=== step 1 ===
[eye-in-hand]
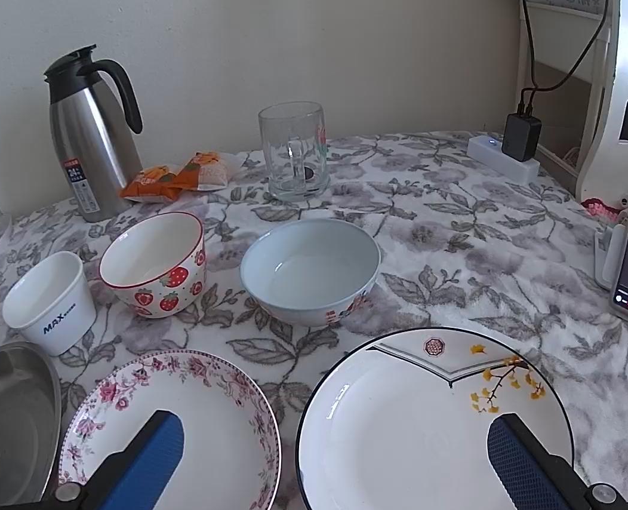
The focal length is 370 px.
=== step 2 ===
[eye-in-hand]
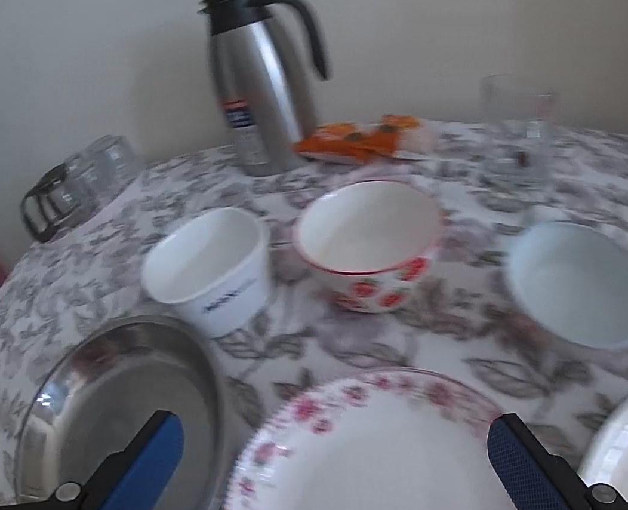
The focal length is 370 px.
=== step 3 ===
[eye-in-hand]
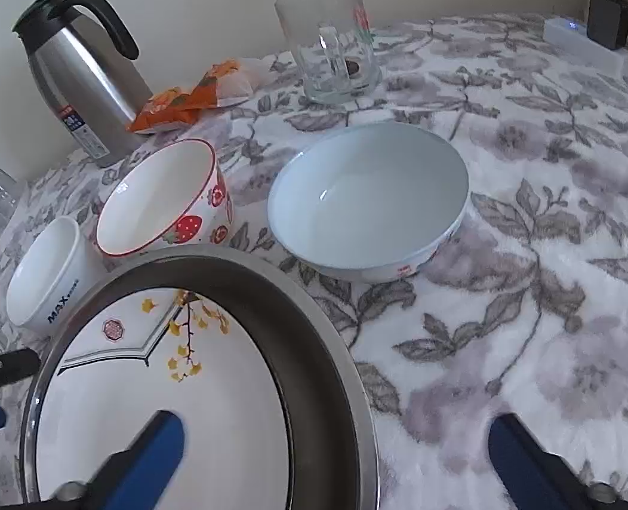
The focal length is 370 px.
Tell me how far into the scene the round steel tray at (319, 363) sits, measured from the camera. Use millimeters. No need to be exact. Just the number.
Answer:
143
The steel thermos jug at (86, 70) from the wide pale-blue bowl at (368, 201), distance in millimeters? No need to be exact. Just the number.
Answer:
403
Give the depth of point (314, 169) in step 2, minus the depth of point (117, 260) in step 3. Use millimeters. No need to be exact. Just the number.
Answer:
252
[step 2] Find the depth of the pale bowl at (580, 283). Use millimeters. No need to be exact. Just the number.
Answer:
222
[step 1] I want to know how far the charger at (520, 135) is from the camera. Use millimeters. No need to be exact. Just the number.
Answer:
447
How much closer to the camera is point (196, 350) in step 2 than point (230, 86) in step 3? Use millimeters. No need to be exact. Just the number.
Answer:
128
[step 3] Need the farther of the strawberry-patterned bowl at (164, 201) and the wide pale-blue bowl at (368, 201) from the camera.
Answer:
strawberry-patterned bowl
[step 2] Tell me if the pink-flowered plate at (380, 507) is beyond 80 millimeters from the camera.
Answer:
yep
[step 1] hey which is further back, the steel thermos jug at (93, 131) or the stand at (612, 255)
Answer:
steel thermos jug
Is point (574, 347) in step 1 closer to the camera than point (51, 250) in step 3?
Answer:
yep
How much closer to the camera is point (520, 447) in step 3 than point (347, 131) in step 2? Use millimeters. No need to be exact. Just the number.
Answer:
390
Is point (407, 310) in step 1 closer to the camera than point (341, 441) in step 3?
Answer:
nope
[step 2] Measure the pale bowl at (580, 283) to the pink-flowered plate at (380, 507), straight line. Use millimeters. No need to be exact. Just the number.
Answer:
212
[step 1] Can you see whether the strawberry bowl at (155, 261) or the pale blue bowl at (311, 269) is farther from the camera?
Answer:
strawberry bowl
